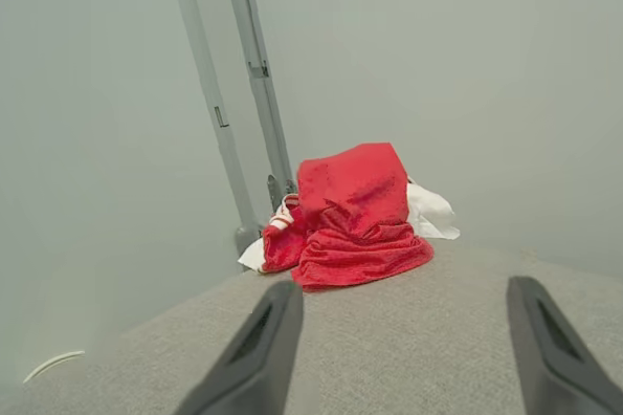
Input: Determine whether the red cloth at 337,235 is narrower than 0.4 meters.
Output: yes
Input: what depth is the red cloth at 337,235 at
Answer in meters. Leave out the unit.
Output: 0.468
